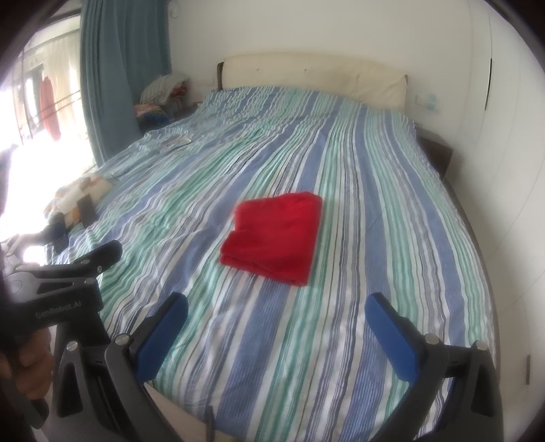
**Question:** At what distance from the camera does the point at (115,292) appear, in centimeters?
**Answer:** 36.2 centimetres.

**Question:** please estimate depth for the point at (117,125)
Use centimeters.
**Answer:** 133.2 centimetres.

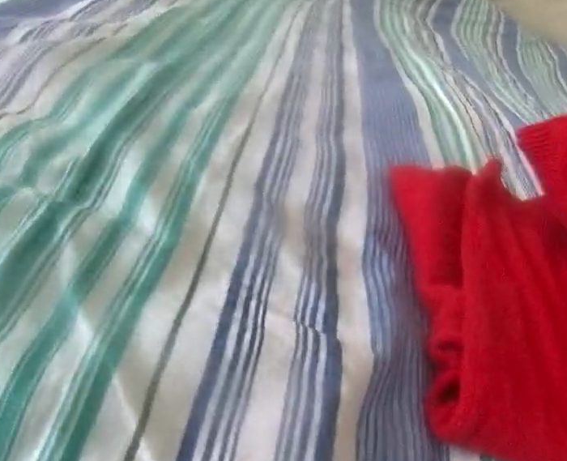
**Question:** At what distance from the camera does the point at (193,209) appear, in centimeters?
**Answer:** 21.4 centimetres.

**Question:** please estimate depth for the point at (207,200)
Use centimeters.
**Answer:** 22.3 centimetres.

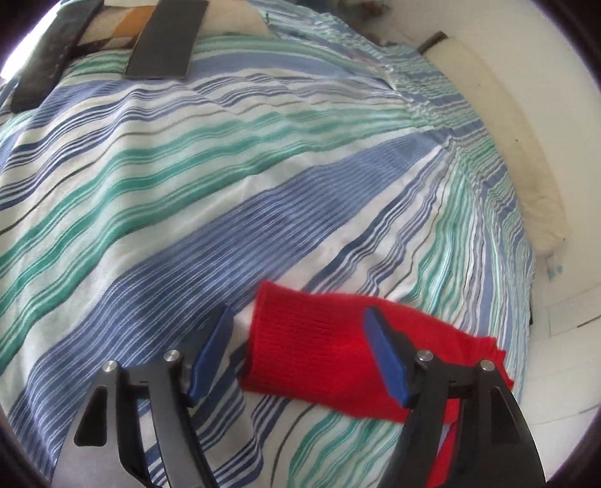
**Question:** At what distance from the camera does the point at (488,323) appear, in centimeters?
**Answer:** 29.7 centimetres.

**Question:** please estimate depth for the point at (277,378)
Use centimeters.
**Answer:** 10.4 centimetres.

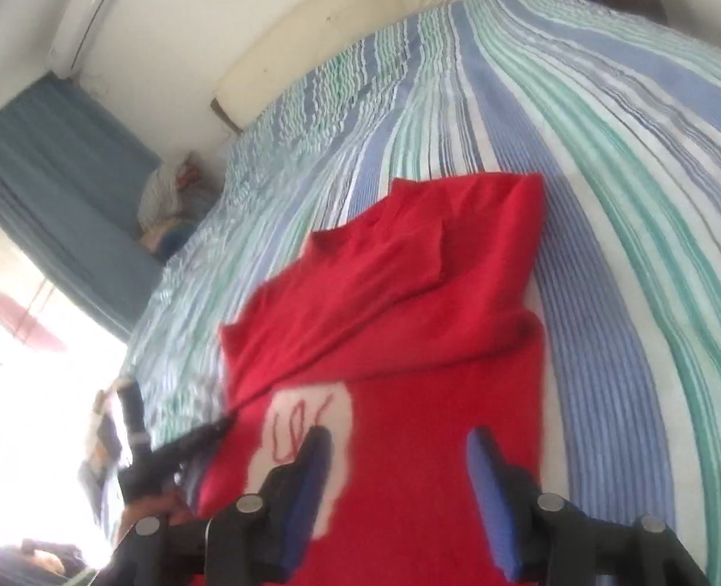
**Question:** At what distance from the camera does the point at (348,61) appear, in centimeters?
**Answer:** 124.2 centimetres.

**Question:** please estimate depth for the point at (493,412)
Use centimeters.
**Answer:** 17.0 centimetres.

